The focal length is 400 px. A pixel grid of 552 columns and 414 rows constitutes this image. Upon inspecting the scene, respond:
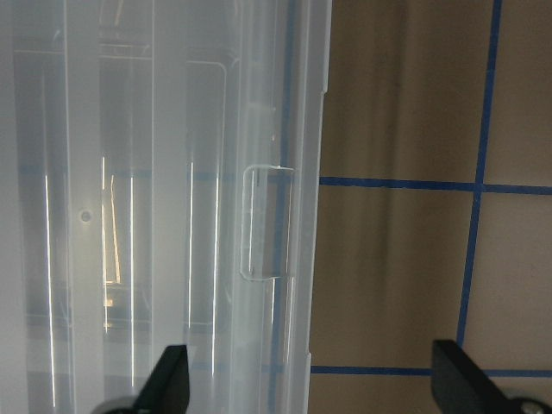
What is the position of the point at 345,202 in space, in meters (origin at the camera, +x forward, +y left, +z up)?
(0.483, -0.081, 0.006)

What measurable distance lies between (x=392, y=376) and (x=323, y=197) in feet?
0.82

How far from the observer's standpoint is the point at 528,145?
47.9cm

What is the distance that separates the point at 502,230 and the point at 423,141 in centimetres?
15.1

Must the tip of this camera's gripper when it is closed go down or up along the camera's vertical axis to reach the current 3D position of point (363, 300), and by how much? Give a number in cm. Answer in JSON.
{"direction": "down", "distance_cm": 5.9}

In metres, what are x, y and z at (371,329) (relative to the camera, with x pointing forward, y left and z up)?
(0.507, -0.118, -0.155)

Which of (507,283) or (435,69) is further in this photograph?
(507,283)

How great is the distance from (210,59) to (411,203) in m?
0.28

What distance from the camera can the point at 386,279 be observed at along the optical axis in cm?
49.8

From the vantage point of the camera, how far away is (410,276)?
1.636ft

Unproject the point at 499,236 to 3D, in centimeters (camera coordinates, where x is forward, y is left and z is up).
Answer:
(49.4, -27.4, -3.7)

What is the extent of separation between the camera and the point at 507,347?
0.52 meters

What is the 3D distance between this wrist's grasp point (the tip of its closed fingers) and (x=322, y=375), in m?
0.39

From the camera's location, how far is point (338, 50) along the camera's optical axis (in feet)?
1.50

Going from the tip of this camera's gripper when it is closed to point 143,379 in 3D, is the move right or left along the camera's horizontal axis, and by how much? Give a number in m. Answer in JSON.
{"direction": "left", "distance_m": 0.163}

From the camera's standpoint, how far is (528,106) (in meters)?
0.47

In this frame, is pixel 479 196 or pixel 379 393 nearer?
pixel 479 196

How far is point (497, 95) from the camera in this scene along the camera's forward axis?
1.539 feet

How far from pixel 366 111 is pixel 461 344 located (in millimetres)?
320

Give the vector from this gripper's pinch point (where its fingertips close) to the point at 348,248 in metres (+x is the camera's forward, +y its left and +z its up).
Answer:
(0.331, -0.074, 0.006)

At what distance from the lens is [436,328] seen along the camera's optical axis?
50.9 cm

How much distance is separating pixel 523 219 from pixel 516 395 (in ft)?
0.77

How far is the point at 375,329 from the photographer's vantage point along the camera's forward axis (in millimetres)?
507

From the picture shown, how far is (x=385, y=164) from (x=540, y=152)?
0.19 m

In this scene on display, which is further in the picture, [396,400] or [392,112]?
[396,400]
